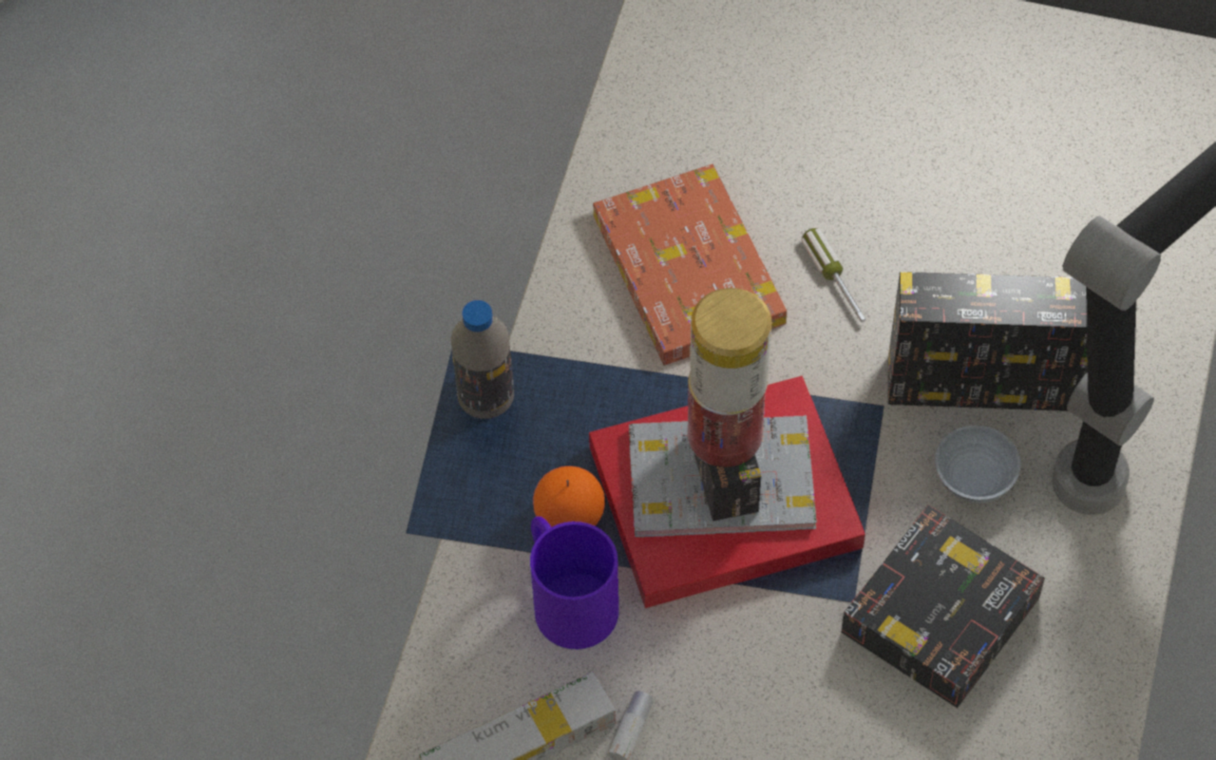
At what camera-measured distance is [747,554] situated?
272.0cm

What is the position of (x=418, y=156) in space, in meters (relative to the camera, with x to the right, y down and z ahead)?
(-0.267, -0.316, 3.845)

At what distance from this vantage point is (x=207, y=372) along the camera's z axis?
12.023 ft

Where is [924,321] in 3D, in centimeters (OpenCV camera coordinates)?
(31.4, -5.8, 270.2)

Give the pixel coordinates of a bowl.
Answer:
(978, 464)

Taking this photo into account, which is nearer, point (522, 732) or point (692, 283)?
point (522, 732)

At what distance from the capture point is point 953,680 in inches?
103.45

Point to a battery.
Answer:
[631, 726]

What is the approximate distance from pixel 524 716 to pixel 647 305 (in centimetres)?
49.0

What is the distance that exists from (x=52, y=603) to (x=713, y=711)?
1158 mm

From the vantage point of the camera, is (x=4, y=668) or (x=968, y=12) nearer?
(x=968, y=12)

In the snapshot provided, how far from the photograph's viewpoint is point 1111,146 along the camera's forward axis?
3009mm

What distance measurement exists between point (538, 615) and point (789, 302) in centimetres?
46.7

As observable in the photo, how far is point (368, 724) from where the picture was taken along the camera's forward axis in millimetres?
3394

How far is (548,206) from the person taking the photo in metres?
3.796

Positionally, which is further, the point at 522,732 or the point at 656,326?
the point at 656,326

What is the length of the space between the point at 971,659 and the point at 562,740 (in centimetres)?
40.3

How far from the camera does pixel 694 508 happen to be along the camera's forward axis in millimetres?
2732

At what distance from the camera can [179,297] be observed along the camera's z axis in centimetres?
372.8
